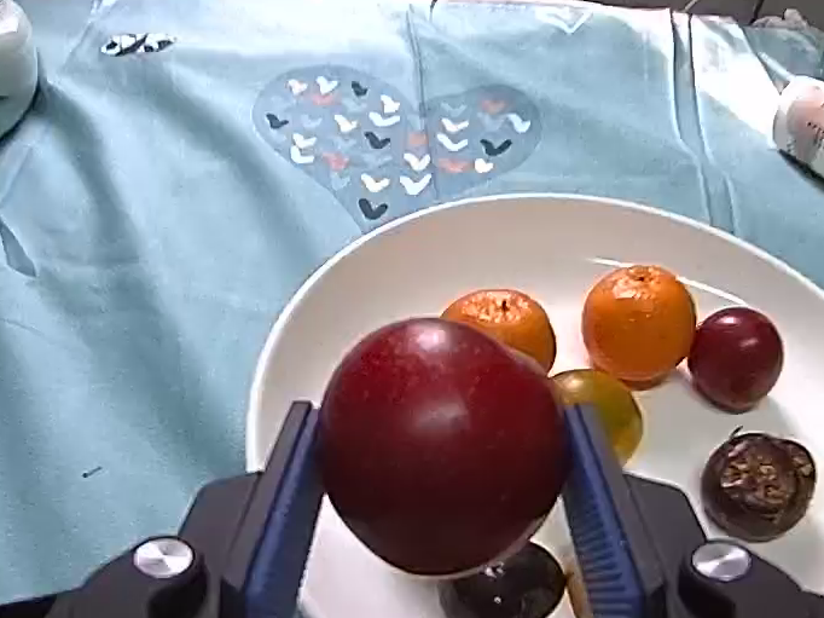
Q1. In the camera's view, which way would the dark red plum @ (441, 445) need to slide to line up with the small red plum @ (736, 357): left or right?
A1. Right.

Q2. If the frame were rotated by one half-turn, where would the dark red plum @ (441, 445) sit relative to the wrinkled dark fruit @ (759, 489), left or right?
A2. Right.

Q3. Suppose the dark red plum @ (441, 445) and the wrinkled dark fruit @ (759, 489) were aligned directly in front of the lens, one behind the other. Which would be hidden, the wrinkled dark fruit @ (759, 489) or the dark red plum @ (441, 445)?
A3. The wrinkled dark fruit.

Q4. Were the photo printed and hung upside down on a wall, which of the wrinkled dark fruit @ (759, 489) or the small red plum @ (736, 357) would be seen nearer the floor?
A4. The small red plum.

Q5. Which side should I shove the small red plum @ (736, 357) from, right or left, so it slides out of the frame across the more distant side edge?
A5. Right.

